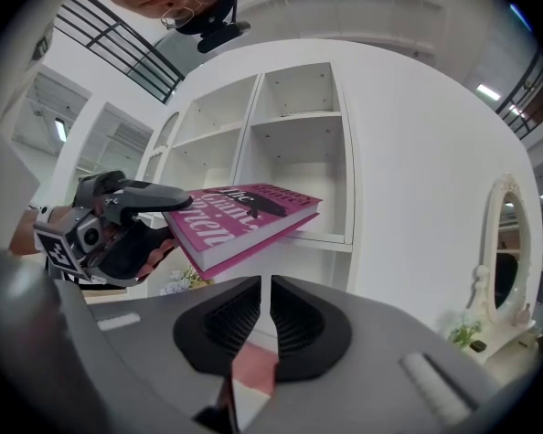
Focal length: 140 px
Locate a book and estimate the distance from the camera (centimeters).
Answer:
(244, 213), 15.1 centimeters
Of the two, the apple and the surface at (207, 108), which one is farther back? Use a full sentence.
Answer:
This image doesn't seem to have an apple in it.
